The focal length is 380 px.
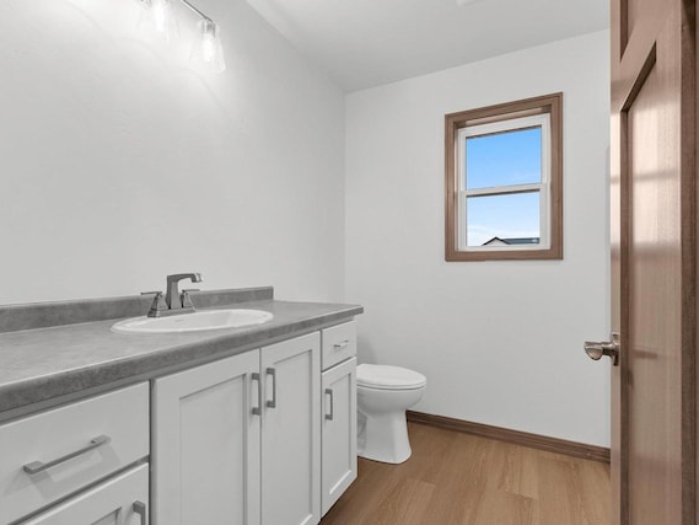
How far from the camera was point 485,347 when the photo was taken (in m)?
2.43

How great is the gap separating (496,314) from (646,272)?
1879mm

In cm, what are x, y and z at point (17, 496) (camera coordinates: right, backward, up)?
(-53, -60, -37)

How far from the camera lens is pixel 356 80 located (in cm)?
271

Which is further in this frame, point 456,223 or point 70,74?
point 456,223

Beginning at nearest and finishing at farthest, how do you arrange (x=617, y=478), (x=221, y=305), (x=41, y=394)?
(x=41, y=394) < (x=617, y=478) < (x=221, y=305)

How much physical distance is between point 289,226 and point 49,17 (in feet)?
4.43

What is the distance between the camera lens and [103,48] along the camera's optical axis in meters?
1.31

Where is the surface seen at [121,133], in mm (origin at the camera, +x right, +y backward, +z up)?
(-824, -1368, 464)

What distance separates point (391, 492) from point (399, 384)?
1.65 ft

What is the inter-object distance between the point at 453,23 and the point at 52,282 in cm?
223

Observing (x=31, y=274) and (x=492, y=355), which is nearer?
(x=31, y=274)

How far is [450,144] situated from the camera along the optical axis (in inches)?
99.6

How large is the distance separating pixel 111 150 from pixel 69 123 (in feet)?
0.46

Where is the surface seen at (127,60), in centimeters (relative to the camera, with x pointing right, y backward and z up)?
(-81, -139, 74)

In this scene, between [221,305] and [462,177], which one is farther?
[462,177]

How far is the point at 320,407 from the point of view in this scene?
1.47 meters

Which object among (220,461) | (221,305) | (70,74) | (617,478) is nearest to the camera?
(617,478)

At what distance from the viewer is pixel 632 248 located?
0.72 metres

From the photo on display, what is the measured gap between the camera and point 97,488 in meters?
0.71

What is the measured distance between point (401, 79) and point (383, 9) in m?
0.72

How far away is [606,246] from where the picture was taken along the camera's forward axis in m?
2.11

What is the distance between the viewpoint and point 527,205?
2.43m
